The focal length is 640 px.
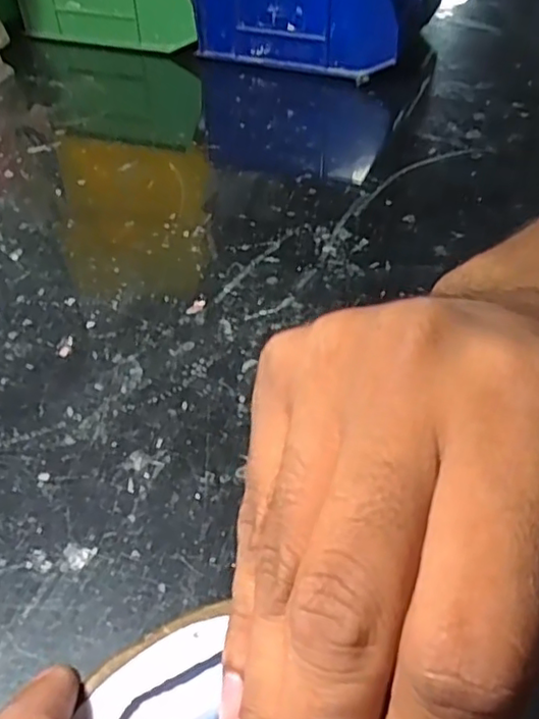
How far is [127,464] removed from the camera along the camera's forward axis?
22.6 cm

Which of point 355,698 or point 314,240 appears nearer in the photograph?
point 355,698

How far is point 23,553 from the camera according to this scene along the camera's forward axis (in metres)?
0.20

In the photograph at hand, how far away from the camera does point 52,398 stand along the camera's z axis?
0.25m

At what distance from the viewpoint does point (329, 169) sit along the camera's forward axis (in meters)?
0.56

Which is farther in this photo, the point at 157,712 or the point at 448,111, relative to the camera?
the point at 448,111

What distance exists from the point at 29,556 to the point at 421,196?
10.66 inches

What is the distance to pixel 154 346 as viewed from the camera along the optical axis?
273 millimetres

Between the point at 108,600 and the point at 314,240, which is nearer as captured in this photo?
the point at 108,600

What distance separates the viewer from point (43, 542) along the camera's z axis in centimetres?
20.4

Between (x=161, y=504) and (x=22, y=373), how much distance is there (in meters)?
0.09

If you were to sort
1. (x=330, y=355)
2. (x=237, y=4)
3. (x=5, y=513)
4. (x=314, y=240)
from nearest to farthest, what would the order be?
1. (x=330, y=355)
2. (x=5, y=513)
3. (x=314, y=240)
4. (x=237, y=4)

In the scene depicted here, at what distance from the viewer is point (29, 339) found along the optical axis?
27.5 cm

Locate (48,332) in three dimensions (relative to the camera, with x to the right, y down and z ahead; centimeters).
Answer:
(-9.4, -1.1, 27.8)

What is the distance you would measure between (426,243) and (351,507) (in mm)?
243

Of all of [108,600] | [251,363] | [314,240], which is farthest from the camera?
[314,240]

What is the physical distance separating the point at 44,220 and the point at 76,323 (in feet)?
0.31

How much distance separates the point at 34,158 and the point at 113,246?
0.12 metres

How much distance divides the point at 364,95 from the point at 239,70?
4.37 inches

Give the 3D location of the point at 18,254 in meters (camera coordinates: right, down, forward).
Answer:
(-0.125, -0.052, 0.324)

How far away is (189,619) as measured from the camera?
154 millimetres

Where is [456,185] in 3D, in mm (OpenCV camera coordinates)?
(111, -102, 370)

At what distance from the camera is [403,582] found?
104 millimetres
